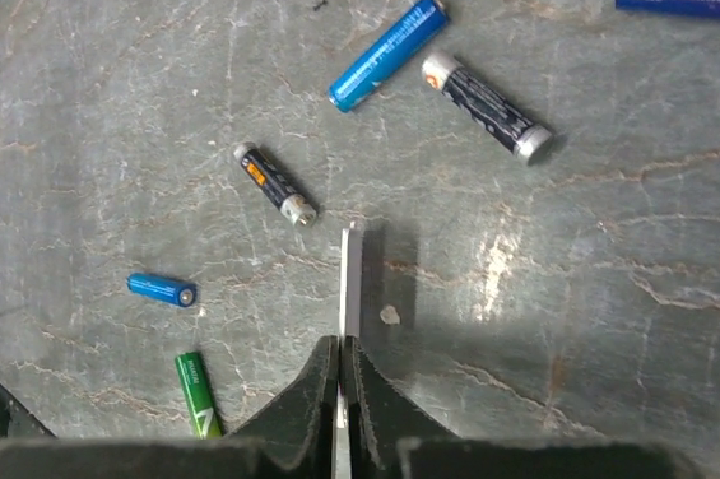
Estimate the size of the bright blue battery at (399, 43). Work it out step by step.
Real span: about 4.2 cm
Endpoints: (337, 104), (440, 4)
Span in pixels = sqrt((440 - 337)^2 + (104 - 4)^2) = 144 px
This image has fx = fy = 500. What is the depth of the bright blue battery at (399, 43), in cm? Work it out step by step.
Depth = focal length * real span / span in pixels = 500 * 4.2 / 144 = 14.6 cm
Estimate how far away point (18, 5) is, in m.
0.326
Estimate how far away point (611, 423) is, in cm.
12.5
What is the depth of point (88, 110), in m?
0.276
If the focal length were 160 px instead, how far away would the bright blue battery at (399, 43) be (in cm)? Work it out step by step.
Depth = focal length * real span / span in pixels = 160 * 4.2 / 144 = 4.7 cm
